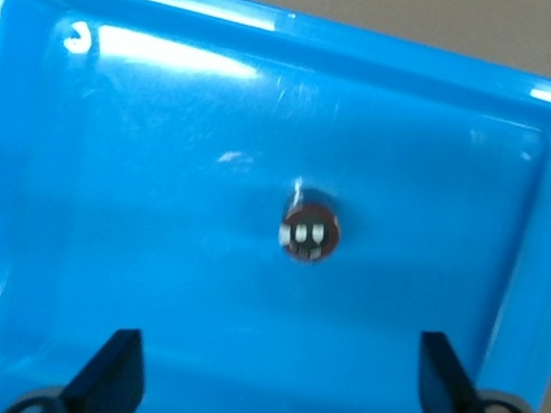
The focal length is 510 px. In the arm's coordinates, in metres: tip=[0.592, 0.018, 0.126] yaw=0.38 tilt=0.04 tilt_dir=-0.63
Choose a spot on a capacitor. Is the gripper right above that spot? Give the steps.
Capacitor: pixel (311, 233)
Where the gripper would land: (290, 256)
Error right in the picture ≈ 0.012 m
Error up in the picture ≈ 0.022 m
Picture right, in the arm's axes = (cos(yaw), sin(yaw)) = (cos(0.38), sin(0.38)) = (0.929, 0.371)
Picture up, in the arm's axes = (-sin(yaw), cos(yaw)) = (-0.371, 0.929)
Move = error right * picture right + error up * picture up = 0.012 * (0.929, 0.371) + 0.022 * (-0.371, 0.929) = (0.003, 0.025) m
Goal = tip + move = (0.592, 0.018) + (0.003, 0.025) = (0.595, 0.043) m
Length of the move = sqrt(0.003^2 + 0.025^2) = 0.025 m
Lined up (within 0.02 m)? 0.025 >= 0.02, so no
